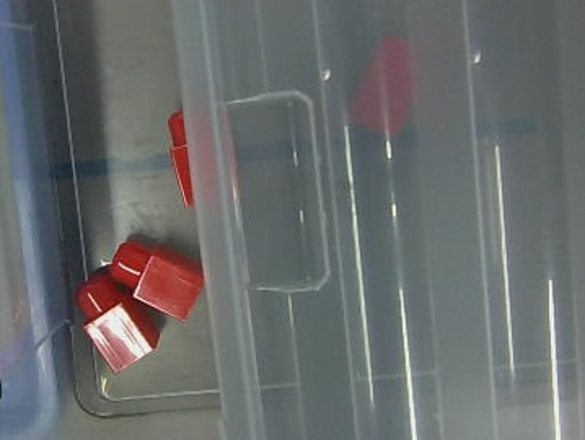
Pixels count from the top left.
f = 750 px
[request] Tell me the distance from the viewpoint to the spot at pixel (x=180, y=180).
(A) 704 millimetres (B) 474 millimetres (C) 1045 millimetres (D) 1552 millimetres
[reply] B
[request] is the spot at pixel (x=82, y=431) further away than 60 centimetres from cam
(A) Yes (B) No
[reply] B
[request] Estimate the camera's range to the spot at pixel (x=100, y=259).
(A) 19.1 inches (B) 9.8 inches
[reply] A
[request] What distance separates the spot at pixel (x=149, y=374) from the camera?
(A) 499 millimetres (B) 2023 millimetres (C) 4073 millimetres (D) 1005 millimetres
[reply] A
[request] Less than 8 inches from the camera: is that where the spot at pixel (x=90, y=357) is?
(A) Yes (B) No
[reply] B
